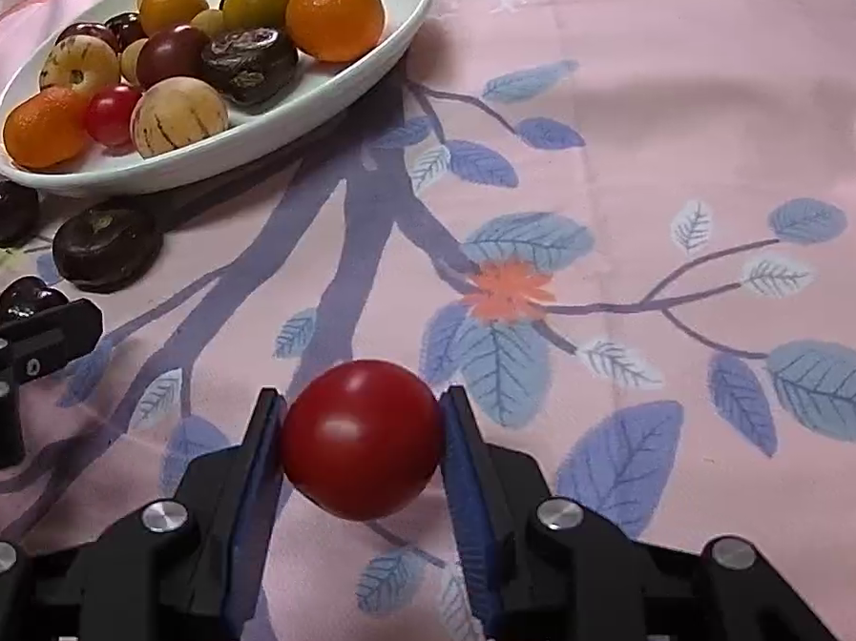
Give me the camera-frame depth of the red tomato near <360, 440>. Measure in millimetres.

106

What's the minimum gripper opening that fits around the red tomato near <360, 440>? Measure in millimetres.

33

